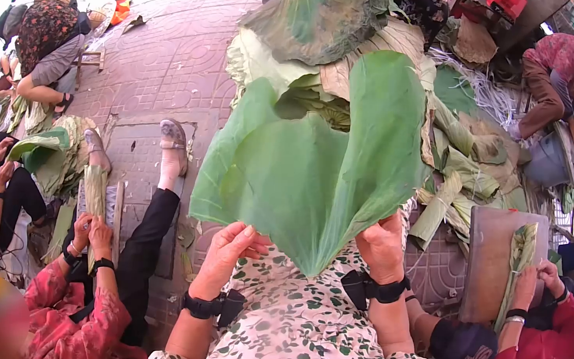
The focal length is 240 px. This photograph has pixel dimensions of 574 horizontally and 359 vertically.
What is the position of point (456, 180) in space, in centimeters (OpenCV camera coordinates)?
(68.5, 0.0, 80.0)

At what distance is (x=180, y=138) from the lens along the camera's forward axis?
0.792 metres

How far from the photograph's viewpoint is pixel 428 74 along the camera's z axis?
2.345 ft

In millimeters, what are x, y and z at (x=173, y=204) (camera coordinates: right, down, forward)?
(-396, 85, 773)

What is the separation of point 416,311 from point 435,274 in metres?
0.261

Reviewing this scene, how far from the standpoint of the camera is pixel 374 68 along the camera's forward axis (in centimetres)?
28.0

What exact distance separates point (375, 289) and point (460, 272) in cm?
82.1

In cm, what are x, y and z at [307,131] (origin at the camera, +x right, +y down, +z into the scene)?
(3.6, -8.5, 42.0)

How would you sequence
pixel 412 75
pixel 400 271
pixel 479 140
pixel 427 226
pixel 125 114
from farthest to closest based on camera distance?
pixel 125 114, pixel 479 140, pixel 427 226, pixel 400 271, pixel 412 75

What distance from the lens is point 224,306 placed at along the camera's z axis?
1.130ft

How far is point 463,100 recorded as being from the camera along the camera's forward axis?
1.041 metres

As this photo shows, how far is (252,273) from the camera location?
43.0 cm

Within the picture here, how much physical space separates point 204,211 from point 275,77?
1.125 ft

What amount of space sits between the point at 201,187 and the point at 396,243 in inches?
13.61

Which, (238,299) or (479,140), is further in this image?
(479,140)

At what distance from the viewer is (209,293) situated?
0.325 meters

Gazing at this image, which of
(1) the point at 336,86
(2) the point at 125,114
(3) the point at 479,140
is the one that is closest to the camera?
(1) the point at 336,86

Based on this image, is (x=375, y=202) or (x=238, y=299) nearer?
(x=375, y=202)

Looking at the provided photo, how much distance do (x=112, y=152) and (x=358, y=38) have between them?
3.648ft

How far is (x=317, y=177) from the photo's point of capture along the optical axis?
380 millimetres

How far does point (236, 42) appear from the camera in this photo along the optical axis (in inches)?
24.57

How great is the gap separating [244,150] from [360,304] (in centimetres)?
34.0

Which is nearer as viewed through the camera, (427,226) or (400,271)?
(400,271)
